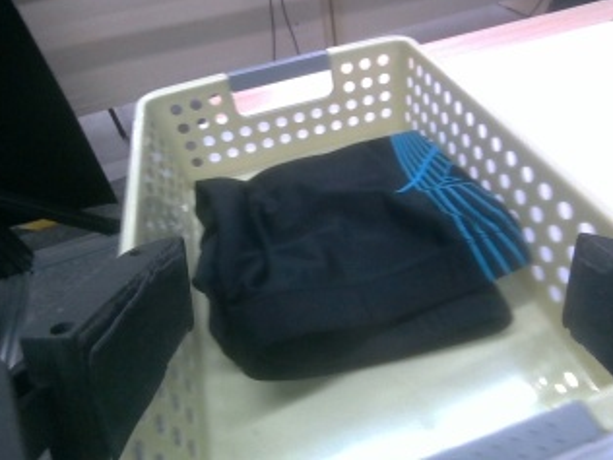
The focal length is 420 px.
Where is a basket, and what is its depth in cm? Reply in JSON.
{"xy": [412, 406], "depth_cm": 20.6}
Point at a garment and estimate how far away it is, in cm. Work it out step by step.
Position in the image: (359, 245)
Opposite edges: (204, 291), (510, 219)
Size in pixels = √((510 - 204)² + (291 - 219)²) = 314 px
Actual size ≈ 17.1 cm
Depth = focal length × actual size / size in pixels = 420 × 17.1 / 314 = 22.9 cm
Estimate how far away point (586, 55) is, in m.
0.44
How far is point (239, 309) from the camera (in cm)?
21.0
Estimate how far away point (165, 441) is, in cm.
16.9
